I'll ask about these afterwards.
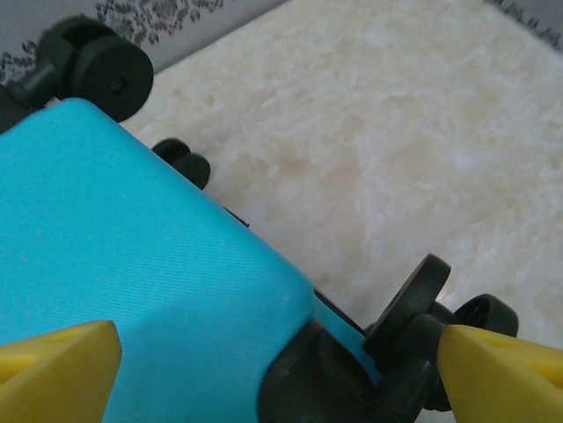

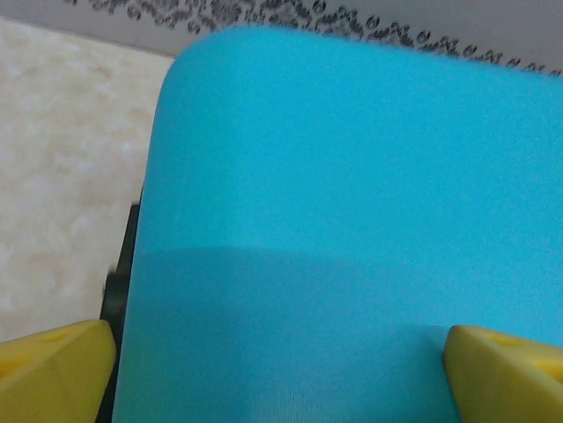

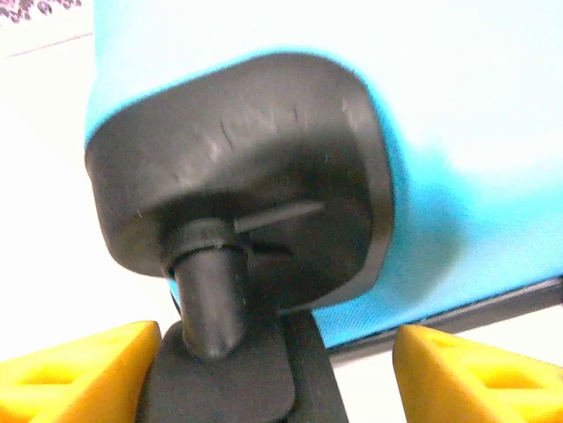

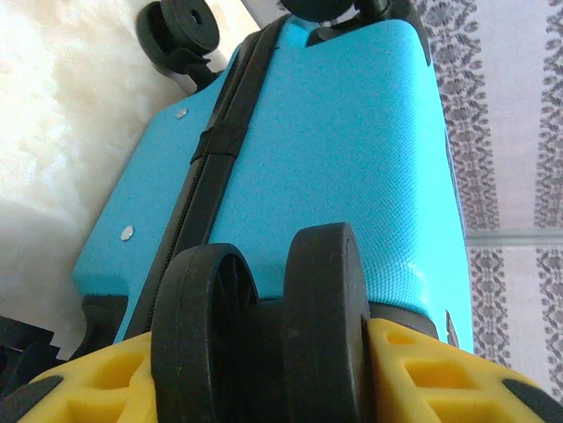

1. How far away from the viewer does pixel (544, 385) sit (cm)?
The depth is 69.6 centimeters.
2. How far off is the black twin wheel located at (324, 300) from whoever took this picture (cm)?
About 6.8 centimeters.
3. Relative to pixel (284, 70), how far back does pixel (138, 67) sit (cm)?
by 5.5 centimeters
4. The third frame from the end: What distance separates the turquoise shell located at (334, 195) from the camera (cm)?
Roughly 11.0 centimeters from the viewpoint.
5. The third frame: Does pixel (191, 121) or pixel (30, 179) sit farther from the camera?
Pixel (30, 179) is further.
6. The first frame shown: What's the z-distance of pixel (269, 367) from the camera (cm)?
That's 12.2 centimeters.
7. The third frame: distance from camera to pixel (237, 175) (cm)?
6.7 centimeters, roughly.
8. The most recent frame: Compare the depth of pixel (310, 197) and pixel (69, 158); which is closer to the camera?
pixel (310, 197)
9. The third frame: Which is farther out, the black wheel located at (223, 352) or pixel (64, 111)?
Pixel (64, 111) lies farther out.
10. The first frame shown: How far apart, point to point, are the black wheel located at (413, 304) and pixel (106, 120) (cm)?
About 16.7 centimeters, straight-line.
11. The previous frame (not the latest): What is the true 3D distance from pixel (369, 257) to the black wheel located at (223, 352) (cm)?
The distance is about 4.4 centimeters.
